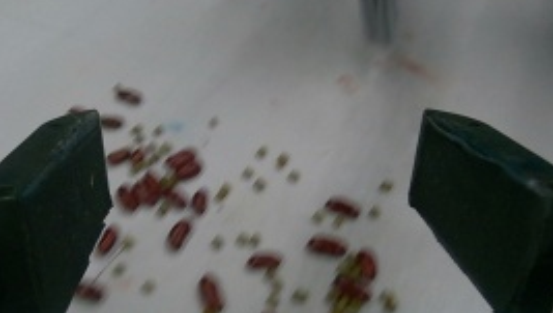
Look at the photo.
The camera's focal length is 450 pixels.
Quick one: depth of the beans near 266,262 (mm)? 196
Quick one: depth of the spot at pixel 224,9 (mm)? 330
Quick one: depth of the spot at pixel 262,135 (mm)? 248
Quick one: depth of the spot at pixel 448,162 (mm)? 100
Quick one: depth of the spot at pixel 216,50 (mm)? 297
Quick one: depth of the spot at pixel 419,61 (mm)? 293
